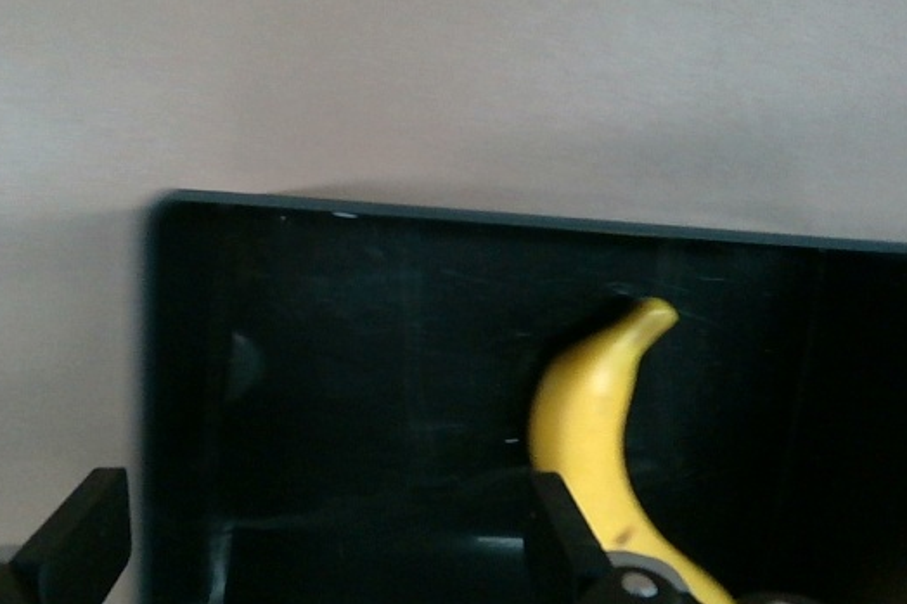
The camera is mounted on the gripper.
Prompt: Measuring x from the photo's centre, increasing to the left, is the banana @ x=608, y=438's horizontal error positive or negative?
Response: negative

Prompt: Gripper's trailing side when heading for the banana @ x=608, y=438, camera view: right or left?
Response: left

